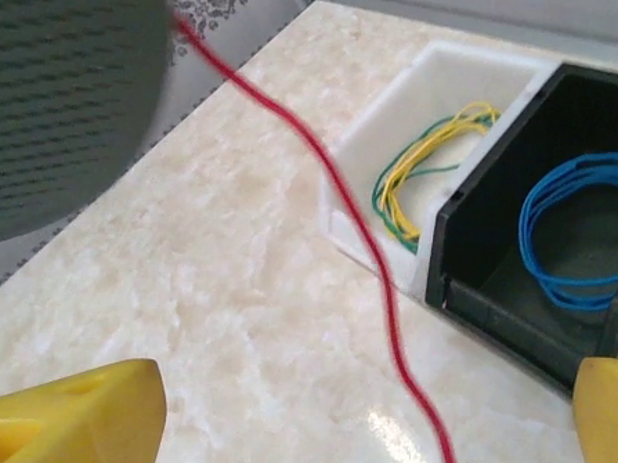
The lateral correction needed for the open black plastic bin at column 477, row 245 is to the right.
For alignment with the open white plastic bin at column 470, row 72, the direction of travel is right.
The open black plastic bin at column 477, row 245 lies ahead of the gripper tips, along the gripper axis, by 9 in.
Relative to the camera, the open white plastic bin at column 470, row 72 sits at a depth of 17 in.
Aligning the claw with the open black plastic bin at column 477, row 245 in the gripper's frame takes 3 in right and 5 in down.
